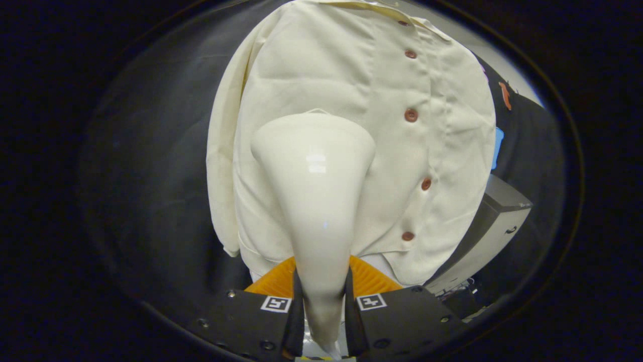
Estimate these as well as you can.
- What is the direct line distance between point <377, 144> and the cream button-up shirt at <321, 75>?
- It's about 88 millimetres.
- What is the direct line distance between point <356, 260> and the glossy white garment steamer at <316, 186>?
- It's about 81 millimetres.
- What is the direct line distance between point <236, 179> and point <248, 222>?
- It's about 55 millimetres.
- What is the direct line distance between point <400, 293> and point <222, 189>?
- It's about 195 millimetres.
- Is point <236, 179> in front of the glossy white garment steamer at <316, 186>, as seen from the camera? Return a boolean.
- false
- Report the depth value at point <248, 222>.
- About 156 millimetres.
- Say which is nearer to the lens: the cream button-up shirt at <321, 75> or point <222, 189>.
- The closer one is the cream button-up shirt at <321, 75>.
